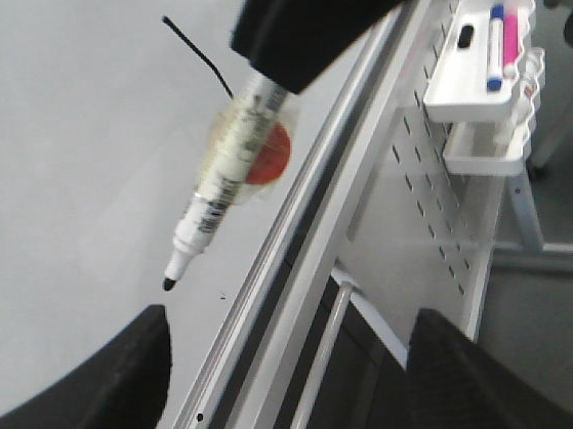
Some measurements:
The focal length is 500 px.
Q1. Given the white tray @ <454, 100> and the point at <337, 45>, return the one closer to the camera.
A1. The point at <337, 45>, it seems.

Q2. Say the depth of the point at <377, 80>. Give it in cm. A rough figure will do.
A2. 42 cm.

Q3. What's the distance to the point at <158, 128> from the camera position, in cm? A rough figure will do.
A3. Estimated at 24 cm.

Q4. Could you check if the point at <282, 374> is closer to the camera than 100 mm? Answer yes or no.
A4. No

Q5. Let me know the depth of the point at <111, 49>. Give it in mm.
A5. Roughly 222 mm from the viewpoint.

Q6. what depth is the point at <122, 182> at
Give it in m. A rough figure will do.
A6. Estimated at 0.22 m.

